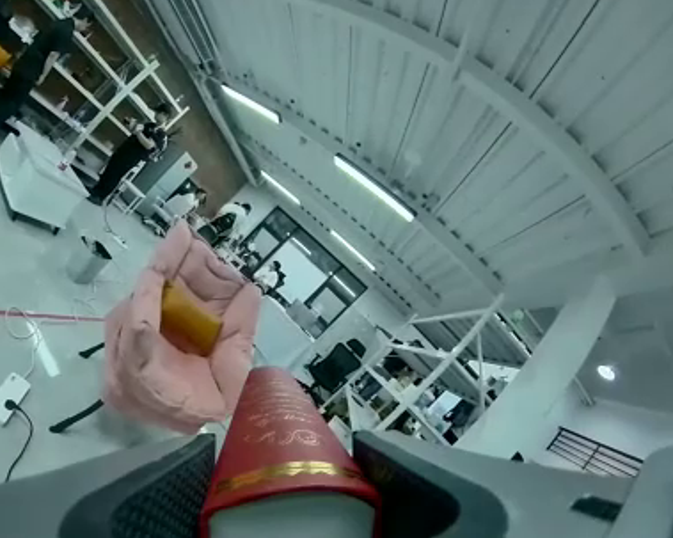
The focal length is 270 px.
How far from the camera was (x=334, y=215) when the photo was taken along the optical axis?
212.45 inches

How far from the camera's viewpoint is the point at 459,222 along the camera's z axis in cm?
308.9

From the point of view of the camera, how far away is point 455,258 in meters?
3.277

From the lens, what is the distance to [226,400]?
0.930 metres

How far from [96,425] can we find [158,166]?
4873 mm

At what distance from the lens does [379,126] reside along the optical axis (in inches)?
111.31

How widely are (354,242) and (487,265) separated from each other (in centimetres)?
266.0

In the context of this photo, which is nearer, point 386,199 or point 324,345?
point 386,199

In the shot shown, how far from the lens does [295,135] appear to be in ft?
13.980

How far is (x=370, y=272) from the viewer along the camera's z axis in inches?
225.13

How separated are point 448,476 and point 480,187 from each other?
2862mm

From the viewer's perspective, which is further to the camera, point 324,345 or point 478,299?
point 324,345

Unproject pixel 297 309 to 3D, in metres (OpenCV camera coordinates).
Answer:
(-0.477, 0.503, 3.261)

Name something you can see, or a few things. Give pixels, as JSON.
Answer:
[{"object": "book", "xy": [279, 448]}]

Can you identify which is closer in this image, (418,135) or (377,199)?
(418,135)

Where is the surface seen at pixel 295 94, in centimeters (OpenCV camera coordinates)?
(-46.0, -234.5, 331.5)

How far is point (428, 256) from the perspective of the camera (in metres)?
4.241

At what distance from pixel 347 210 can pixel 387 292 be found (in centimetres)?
191.3
